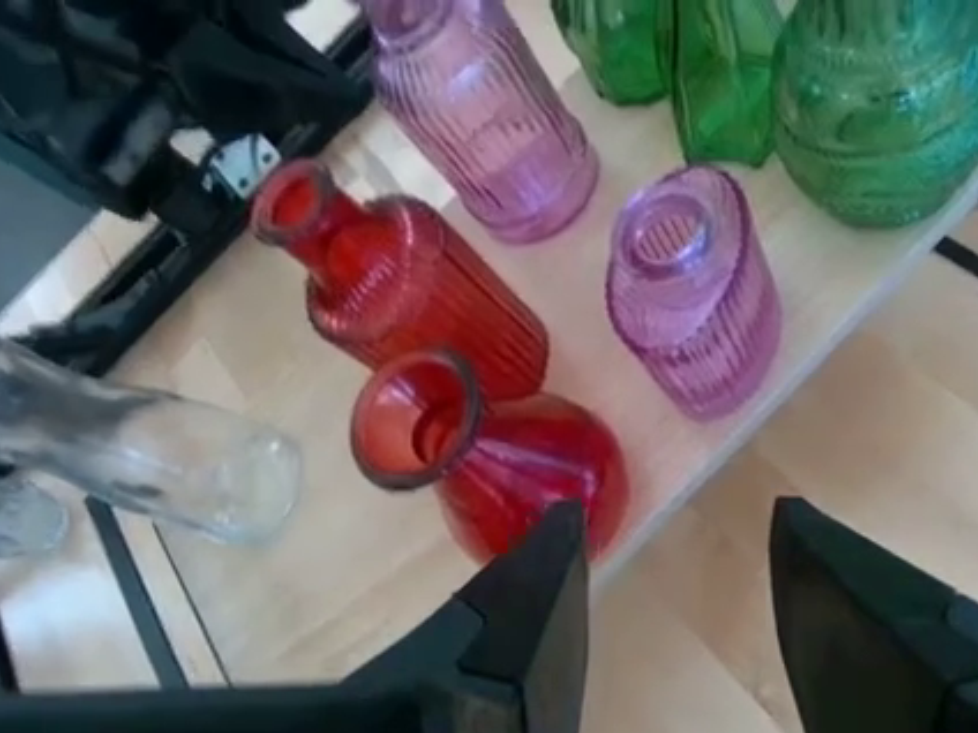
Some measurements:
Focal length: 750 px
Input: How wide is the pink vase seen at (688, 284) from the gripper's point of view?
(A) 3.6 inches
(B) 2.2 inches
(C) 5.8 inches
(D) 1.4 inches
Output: (B)
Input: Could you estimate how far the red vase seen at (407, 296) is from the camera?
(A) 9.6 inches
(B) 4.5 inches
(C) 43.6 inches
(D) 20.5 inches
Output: (A)
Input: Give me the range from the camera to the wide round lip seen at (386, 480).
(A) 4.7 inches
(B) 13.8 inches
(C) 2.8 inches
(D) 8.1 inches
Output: (D)
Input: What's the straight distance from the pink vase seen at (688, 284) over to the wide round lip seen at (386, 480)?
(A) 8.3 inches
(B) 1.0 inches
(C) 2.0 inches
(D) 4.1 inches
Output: (D)
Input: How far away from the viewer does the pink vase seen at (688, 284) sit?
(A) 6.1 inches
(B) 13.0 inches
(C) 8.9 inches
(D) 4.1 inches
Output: (C)
